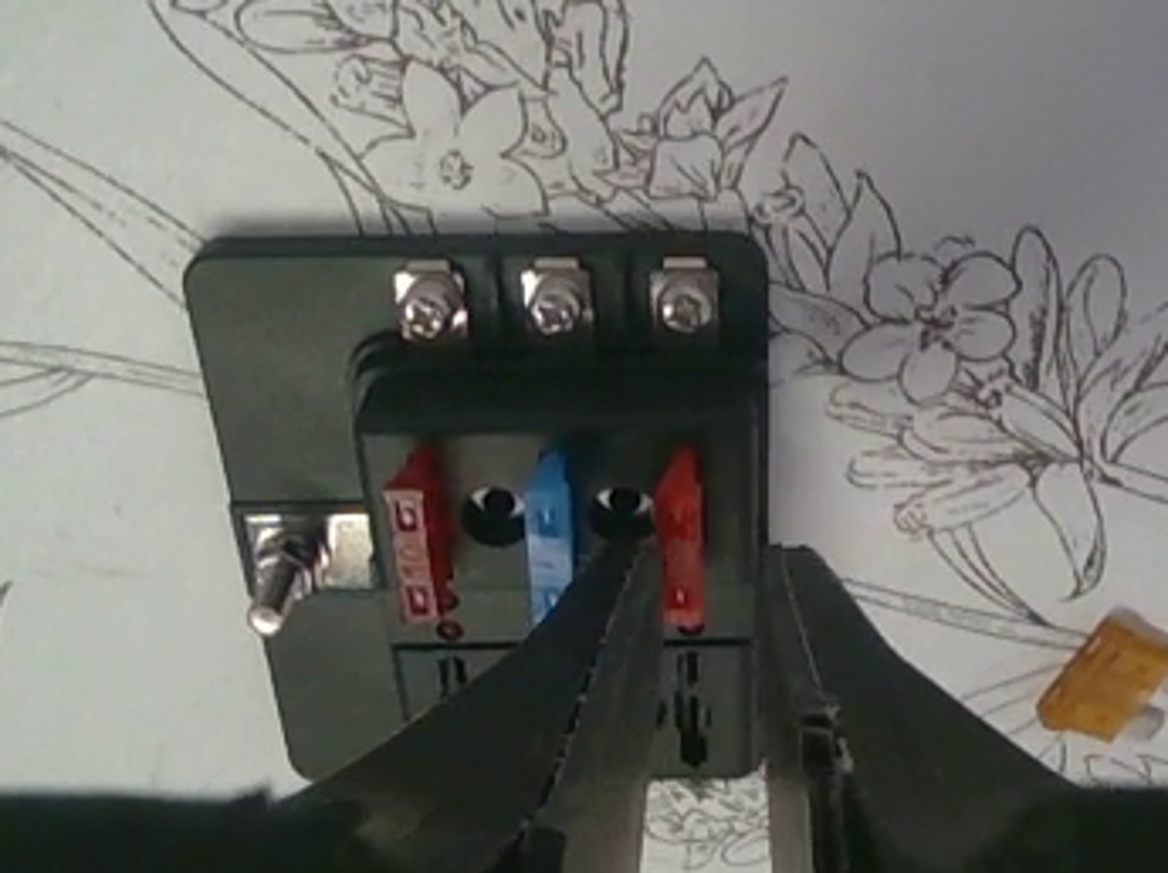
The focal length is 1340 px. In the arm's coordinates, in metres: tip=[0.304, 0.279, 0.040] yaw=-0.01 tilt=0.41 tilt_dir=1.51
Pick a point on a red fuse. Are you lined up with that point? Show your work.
Red fuse: at (685, 475)
Where the gripper would land: (679, 524)
Gap right in the image ≈ 0.001 m
Gap up in the image ≈ 0.008 m
Image right, in the arm's axes = (cos(yaw), sin(yaw)) = (cos(-0.01), sin(-0.01)) = (1.000, -0.010)
Image up, in the arm's axes = (-sin(yaw), cos(yaw)) = (0.010, 1.000)
Move = gap right × image right + gap up × image up = 0.001 × (1.000, -0.010) + 0.008 × (0.010, 1.000) = (0.001, 0.008) m
Goal = tip + move = (0.304, 0.279) + (0.001, 0.008) = (0.305, 0.287) m
Distance to move = √(0.001² + 0.008²) = 0.008 m
Lined up (within 0.02 m)? 0.008 < 0.02, so yes
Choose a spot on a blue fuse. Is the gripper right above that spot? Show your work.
Blue fuse: at (550, 505)
Where the gripper would land: (679, 524)
Gap right in the image ≈ -0.014 m
Gap up in the image ≈ 0.006 m
Image right, in the arm's axes = (cos(yaw), sin(yaw)) = (cos(-0.01), sin(-0.01)) = (1.000, -0.010)
Image up, in the arm's axes = (-sin(yaw), cos(yaw)) = (0.010, 1.000)
Move = gap right × image right + gap up × image up = -0.014 × (1.000, -0.010) + 0.006 × (0.010, 1.000) = (-0.014, 0.006) m
Goal = tip + move = (0.304, 0.279) + (-0.014, 0.006) = (0.290, 0.285) m
Distance to move = √((-0.014)² + 0.006²) = 0.015 m
Lined up (within 0.02 m)? 0.015 < 0.02, so yes
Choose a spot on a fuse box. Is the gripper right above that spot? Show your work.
Fuse box: at (451, 414)
Where the gripper would land: (679, 524)
Gap right in the image ≈ -0.025 m
Gap up in the image ≈ 0.015 m
Image right, in the arm's axes = (cos(yaw), sin(yaw)) = (cos(-0.01), sin(-0.01)) = (1.000, -0.010)
Image up, in the arm's axes = (-sin(yaw), cos(yaw)) = (0.010, 1.000)
Move = gap right × image right + gap up × image up = -0.025 × (1.000, -0.010) + 0.015 × (0.010, 1.000) = (-0.025, 0.015) m
Goal = tip + move = (0.304, 0.279) + (-0.025, 0.015) = (0.279, 0.294) m
Distance to move = √((-0.025)² + 0.015²) = 0.029 m
Lined up (within 0.02 m)? 0.029 ≥ 0.02, so no
